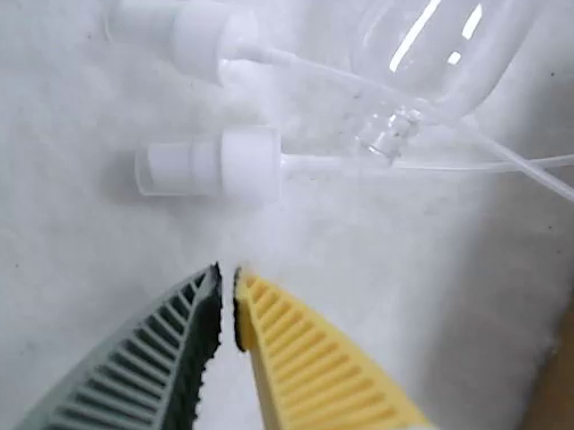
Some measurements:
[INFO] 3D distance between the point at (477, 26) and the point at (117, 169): 11.8 cm
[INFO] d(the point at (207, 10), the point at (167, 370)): 10.8 cm
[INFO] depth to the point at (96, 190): 15.3 cm
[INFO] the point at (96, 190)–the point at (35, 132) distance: 2.5 cm
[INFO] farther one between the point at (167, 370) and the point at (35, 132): the point at (35, 132)
